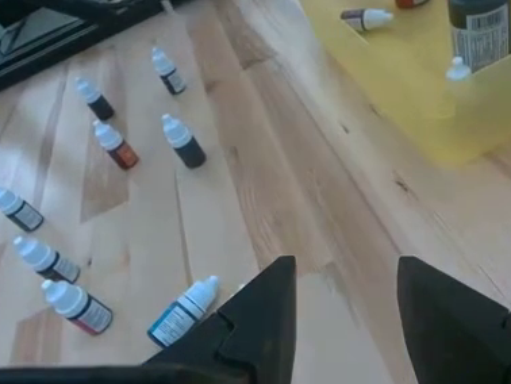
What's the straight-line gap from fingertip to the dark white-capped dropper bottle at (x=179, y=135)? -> around 263mm
